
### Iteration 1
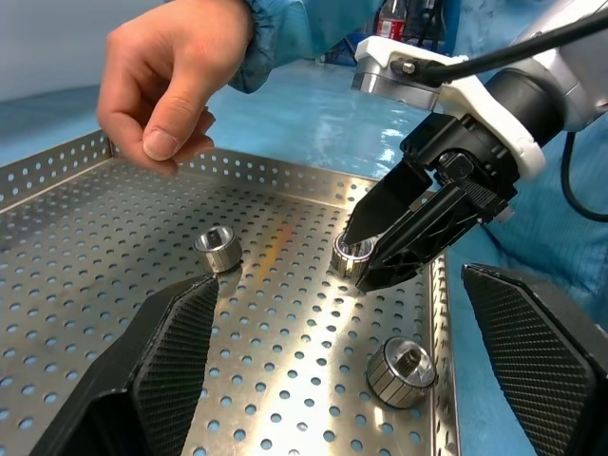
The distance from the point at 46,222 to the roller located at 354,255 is 11.1 inches.
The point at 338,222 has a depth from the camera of 15.3 inches.
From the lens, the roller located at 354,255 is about 12.7 inches away.

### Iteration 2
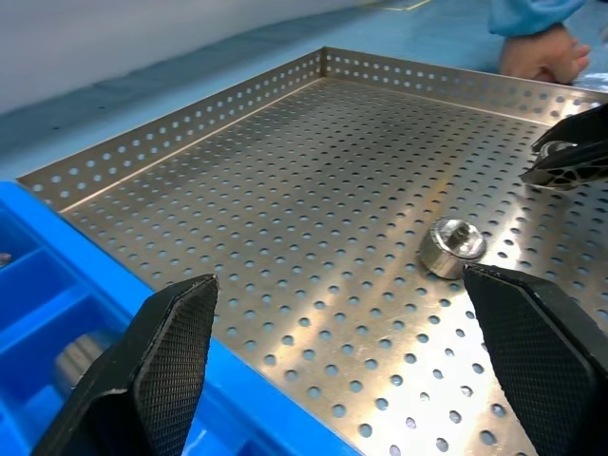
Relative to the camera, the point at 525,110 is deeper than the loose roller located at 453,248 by 7.2 inches.
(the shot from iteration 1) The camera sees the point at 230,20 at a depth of 8.6 inches.
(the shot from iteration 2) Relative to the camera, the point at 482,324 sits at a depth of 3.8 inches.
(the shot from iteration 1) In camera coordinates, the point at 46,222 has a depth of 13.4 inches.
